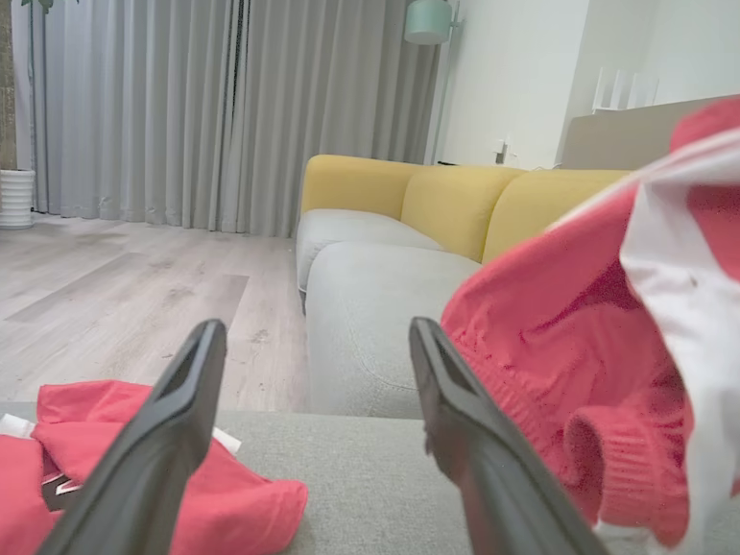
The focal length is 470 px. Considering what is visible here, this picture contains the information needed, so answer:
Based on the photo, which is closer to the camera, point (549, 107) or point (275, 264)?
point (549, 107)

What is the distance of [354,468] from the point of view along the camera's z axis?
1.167ft

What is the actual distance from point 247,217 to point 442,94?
1658 mm

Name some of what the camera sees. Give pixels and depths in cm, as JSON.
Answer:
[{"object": "yellow-backed sofa", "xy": [447, 199], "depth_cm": 209.9}]

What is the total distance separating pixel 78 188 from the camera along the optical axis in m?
3.273

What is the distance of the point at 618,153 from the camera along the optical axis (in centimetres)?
158.8

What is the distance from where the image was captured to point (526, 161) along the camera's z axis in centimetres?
212.7

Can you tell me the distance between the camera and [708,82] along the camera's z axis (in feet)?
5.218

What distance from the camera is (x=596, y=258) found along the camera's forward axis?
205mm

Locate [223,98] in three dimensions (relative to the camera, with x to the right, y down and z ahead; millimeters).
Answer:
(-1061, -1299, 3345)

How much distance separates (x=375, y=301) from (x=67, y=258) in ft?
6.424

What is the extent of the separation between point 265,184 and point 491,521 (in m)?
3.630

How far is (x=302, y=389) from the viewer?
1.255m

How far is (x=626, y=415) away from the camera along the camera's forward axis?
0.552 ft

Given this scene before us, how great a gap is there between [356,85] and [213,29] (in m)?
1.081

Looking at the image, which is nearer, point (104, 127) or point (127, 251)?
point (127, 251)

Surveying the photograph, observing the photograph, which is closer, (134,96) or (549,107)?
(549,107)

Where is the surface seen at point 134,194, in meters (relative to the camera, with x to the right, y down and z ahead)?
(-1.762, -0.628, 3.371)
